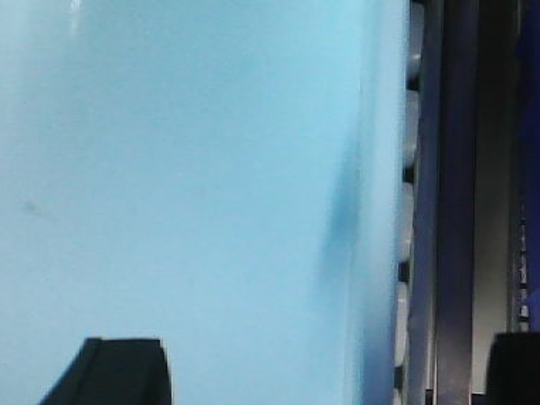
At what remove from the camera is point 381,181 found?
130 millimetres

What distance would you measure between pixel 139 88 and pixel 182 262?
5.3cm

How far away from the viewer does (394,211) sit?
0.127m

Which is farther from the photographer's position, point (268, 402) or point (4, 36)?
point (4, 36)

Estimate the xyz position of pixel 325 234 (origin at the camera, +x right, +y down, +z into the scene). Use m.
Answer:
(0.015, 0.009, 0.196)

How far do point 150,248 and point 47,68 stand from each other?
6.4cm

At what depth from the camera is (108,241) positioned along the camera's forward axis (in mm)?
202

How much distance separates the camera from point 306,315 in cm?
19.3

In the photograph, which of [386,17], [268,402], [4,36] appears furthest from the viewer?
[4,36]

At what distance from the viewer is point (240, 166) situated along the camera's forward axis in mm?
202

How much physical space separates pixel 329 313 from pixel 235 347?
0.027m

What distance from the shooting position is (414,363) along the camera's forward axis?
25.1 cm

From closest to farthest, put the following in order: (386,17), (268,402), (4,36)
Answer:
(386,17), (268,402), (4,36)

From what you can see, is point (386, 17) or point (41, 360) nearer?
point (386, 17)

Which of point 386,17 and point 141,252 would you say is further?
point 141,252

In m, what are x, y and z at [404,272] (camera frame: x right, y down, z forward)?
(0.049, 0.026, 0.254)

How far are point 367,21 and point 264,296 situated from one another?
83 mm

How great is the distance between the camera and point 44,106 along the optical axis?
21.2 cm

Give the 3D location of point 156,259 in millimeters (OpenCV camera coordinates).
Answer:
(-31, 16, 200)

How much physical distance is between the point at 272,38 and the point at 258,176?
0.042 meters

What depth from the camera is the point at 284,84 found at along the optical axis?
0.204 m

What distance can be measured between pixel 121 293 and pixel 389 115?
4.02 inches

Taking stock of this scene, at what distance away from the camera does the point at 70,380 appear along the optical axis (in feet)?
0.317
